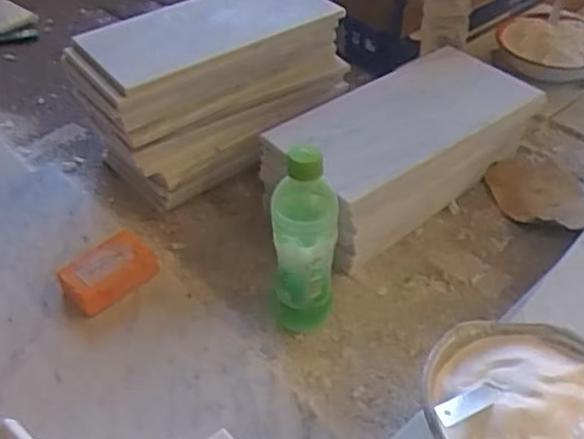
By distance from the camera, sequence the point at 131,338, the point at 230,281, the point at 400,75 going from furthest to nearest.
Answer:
the point at 400,75 > the point at 230,281 > the point at 131,338

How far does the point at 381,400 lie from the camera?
2.013ft

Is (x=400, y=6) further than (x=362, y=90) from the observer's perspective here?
Yes

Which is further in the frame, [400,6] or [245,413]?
[400,6]

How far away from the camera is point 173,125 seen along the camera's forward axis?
2.380ft

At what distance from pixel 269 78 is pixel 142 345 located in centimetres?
34.1

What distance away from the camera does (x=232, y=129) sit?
78.9cm

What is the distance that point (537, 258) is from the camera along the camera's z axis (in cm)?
73.2

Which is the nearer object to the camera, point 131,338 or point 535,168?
point 131,338

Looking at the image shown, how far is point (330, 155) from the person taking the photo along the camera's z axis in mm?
696

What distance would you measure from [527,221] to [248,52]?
37.3cm

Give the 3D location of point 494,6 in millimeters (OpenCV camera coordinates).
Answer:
(312, -327, 1024)

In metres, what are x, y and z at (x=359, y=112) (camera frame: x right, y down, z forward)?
(0.075, -0.121, 0.741)

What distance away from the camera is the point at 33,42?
1120mm

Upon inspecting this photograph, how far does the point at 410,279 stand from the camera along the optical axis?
0.73 meters

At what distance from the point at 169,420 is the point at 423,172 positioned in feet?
1.16

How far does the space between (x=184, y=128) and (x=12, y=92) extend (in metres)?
0.47

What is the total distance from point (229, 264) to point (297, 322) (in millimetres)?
120

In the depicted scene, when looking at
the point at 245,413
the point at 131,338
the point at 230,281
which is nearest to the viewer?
the point at 245,413

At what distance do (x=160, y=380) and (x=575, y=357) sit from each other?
0.36 m

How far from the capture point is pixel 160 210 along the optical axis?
80.6 centimetres

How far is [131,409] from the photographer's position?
604mm

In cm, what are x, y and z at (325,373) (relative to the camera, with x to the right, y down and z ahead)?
(3.2, 14.8, 63.5)
